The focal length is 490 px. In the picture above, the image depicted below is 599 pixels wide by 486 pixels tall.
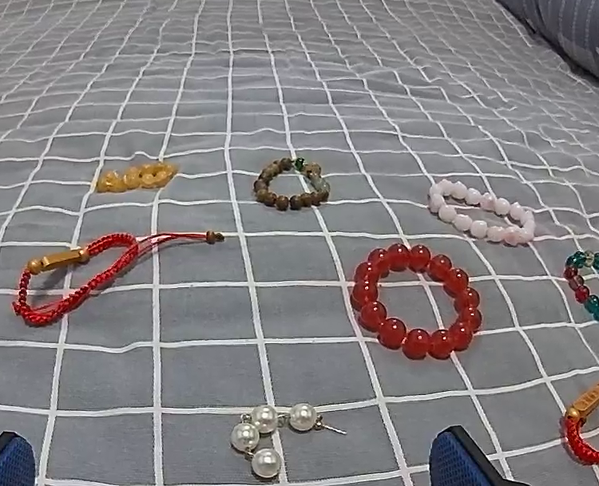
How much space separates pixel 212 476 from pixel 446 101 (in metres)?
0.479

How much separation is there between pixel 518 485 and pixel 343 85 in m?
0.489

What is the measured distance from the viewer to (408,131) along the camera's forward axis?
0.433m

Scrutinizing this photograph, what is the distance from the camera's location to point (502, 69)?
68.4 cm

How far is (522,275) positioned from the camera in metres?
0.291

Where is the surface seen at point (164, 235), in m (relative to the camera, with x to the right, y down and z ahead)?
(-0.076, -0.005, 0.273)

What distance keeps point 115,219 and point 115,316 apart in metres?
0.079

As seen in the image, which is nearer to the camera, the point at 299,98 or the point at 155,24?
the point at 299,98

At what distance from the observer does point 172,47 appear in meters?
0.590

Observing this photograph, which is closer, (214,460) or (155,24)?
(214,460)

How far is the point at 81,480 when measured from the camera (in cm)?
16.3

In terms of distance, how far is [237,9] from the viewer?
76.2 centimetres

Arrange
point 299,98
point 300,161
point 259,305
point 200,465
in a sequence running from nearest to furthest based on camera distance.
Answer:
point 200,465
point 259,305
point 300,161
point 299,98

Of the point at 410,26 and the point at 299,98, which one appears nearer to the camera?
the point at 299,98

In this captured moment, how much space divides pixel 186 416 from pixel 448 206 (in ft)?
0.732

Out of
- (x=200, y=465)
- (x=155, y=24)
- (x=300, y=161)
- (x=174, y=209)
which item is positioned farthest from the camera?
(x=155, y=24)

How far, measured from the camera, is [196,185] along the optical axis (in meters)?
0.322

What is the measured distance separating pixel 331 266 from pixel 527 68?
0.659 m

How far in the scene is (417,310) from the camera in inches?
10.11

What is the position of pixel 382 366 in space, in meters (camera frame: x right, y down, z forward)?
(0.040, 0.058, 0.227)

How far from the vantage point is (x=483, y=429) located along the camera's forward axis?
0.204m

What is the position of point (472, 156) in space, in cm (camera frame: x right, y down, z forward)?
(15.1, -7.8, 40.7)

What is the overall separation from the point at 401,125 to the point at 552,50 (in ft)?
2.132
